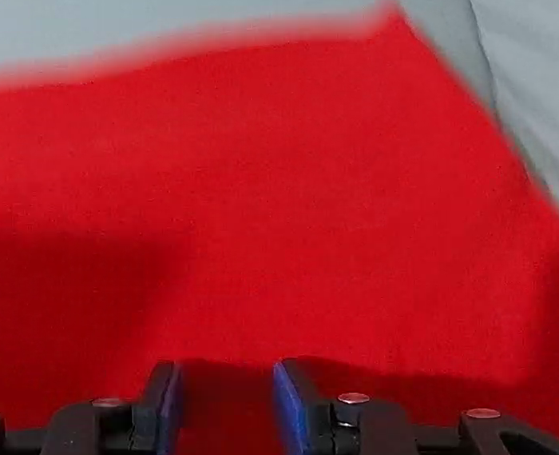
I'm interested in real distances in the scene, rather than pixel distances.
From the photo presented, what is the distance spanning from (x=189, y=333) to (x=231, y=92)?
14.0 centimetres

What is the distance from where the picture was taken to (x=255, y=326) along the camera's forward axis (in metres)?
0.181

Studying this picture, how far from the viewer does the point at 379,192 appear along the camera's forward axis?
0.216 m

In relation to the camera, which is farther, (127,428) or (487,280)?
(487,280)

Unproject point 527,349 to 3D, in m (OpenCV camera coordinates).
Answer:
(0.075, 0.036, 0.166)

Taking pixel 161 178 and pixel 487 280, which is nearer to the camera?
pixel 487 280

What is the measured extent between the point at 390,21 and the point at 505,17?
8.9 centimetres

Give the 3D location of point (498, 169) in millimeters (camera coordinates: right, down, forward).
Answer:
(83, -22, 213)

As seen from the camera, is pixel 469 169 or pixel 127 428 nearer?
pixel 127 428

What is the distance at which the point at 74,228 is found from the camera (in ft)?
0.702

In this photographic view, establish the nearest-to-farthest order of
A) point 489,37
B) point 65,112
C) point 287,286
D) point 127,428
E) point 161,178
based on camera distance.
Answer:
1. point 127,428
2. point 287,286
3. point 161,178
4. point 65,112
5. point 489,37

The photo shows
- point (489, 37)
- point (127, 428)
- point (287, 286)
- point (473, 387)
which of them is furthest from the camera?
point (489, 37)

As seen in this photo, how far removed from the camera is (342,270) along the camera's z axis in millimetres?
192

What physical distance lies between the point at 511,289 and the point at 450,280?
0.067 feet

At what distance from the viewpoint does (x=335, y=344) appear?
0.571 feet

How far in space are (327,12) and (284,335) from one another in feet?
0.823

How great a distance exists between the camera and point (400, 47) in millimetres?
286

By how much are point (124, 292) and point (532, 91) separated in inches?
9.11

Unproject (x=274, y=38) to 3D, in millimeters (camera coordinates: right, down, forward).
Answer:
(-2, -103, 314)

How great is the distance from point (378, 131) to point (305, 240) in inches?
2.61

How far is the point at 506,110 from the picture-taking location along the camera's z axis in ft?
0.992

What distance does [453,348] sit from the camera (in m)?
0.170

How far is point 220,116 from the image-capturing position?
26.4cm
